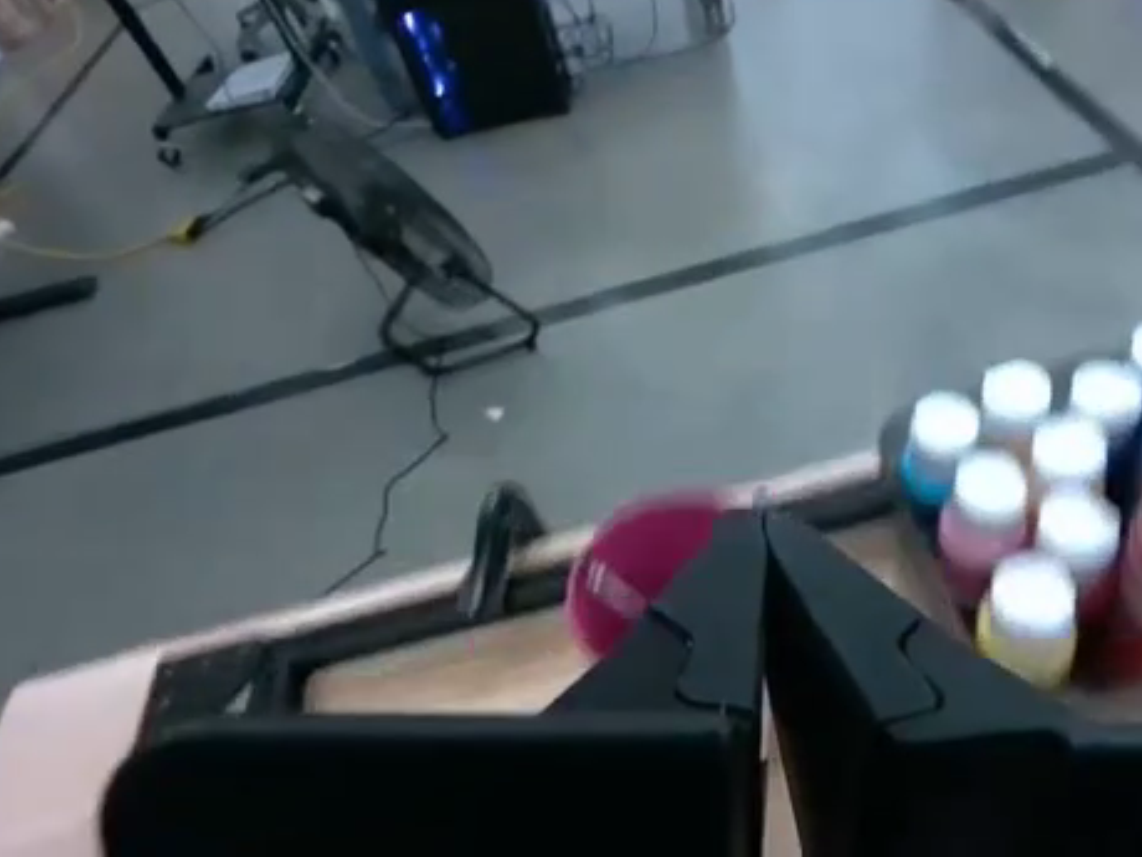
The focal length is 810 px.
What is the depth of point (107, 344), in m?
2.142
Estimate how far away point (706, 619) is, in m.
0.073
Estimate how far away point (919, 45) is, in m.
2.405
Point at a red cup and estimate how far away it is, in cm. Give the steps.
Position in the image: (654, 535)
Endpoints: (571, 626), (691, 494)
Size in the image = √((691 - 571)² + (626 - 494)²) = 178 px
Actual size ≈ 6.4 cm
Depth = focal length × actual size / size in the image = 810 × 6.4 / 178 = 29.1 cm
